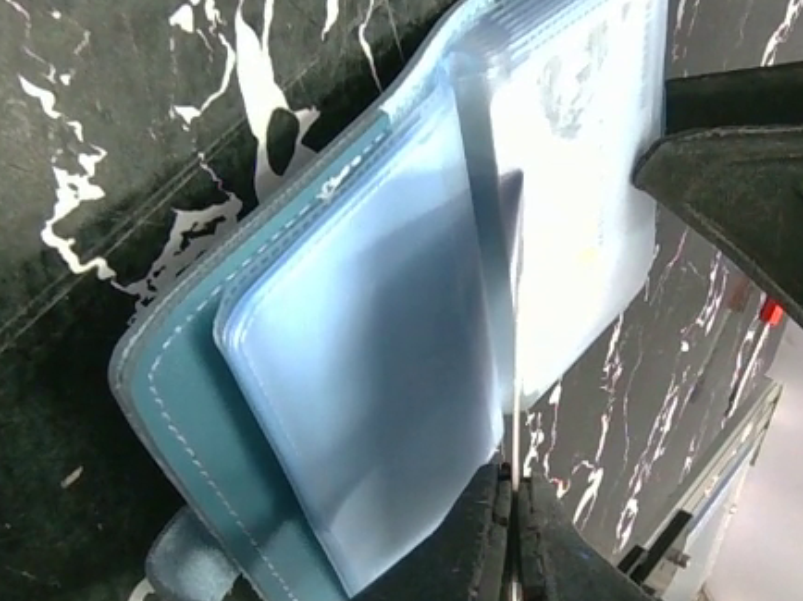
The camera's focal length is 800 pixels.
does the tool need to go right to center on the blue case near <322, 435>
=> no
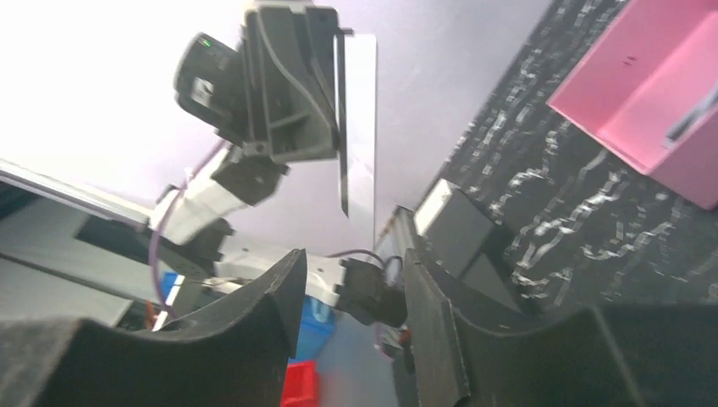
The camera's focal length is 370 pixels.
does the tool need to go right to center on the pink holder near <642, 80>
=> yes
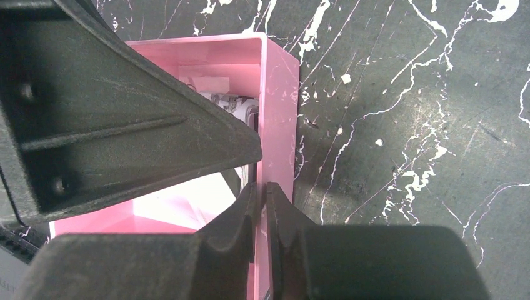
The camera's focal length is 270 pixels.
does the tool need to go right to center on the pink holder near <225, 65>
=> no
